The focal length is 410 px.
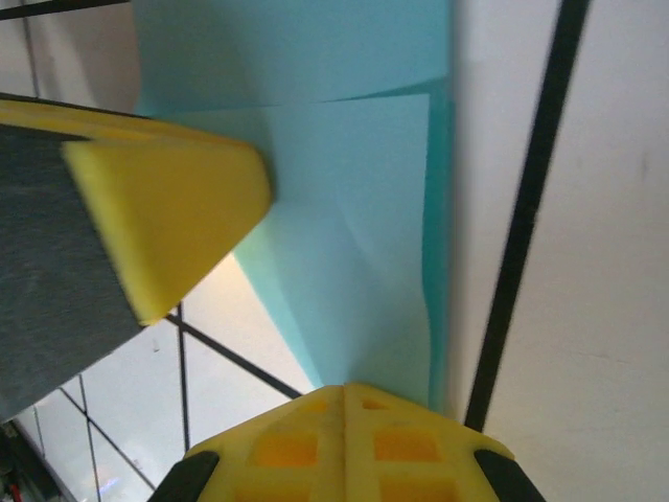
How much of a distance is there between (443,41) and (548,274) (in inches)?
1.64

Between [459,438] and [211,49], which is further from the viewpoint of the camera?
[211,49]

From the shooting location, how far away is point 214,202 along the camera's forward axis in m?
0.08

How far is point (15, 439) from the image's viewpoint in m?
0.35

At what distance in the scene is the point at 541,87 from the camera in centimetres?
6.0

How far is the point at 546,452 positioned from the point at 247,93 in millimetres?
97

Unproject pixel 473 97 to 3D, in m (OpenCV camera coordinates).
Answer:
(0.023, -0.026, 0.067)

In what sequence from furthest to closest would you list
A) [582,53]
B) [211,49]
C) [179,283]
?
[211,49]
[179,283]
[582,53]

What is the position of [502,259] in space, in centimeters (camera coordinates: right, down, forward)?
(2.8, 0.1, 7.0)

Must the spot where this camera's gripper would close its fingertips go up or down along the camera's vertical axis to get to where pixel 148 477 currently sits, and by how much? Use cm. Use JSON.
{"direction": "down", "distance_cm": 7.0}

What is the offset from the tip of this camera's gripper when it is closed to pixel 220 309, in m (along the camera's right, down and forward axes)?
(-0.037, -0.018, 0.032)

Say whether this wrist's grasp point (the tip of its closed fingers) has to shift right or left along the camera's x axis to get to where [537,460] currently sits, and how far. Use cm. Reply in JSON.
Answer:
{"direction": "right", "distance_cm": 3.5}

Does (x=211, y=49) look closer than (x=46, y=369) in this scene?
No

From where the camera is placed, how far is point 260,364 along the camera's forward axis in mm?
118

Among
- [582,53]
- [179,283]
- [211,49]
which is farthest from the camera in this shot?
[211,49]

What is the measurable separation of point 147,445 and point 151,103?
0.484ft

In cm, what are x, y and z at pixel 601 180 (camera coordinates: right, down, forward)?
(3.8, -1.1, 5.9)

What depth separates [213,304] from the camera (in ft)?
0.41

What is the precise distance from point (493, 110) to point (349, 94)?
1.12 inches

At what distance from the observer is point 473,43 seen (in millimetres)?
65

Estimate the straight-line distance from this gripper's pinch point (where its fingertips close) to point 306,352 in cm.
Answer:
1.8

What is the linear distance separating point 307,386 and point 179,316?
58mm

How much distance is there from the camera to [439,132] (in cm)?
7.1

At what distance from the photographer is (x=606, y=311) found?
2.43 inches

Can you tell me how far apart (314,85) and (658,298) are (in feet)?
0.23

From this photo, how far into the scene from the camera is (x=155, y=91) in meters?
0.12

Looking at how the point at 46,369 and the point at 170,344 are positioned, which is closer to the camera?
the point at 46,369
